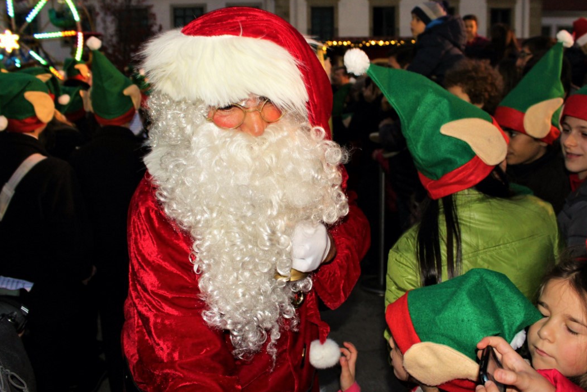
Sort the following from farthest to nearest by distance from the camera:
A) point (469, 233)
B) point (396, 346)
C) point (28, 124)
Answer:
point (28, 124) > point (469, 233) > point (396, 346)

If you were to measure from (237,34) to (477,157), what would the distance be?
1089 millimetres

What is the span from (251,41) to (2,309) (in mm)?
1370

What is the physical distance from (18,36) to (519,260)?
12.6 meters

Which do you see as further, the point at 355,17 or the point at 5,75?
the point at 355,17

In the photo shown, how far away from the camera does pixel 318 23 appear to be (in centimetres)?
3136

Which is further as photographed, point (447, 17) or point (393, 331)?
point (447, 17)

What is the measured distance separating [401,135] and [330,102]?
260 cm

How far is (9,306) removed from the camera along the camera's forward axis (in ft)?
6.97

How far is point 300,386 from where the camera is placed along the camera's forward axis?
1.98m

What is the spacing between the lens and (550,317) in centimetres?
175

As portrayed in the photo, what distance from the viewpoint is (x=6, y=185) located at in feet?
10.2

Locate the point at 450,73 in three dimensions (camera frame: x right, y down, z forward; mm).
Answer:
(1070, -836, 3605)

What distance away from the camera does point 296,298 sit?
1920mm

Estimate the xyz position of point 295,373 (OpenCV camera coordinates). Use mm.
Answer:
(9, 631, 1939)

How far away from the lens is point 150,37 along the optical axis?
6.57ft

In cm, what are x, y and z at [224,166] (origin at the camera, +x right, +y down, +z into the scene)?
(-21, -9, 166)

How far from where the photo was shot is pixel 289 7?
3024 centimetres

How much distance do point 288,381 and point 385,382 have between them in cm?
210

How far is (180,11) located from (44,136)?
34.4 metres

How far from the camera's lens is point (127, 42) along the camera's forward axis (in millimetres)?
30727

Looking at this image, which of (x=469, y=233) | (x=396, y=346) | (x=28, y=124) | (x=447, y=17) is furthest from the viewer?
(x=447, y=17)

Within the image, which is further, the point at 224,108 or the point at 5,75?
the point at 5,75
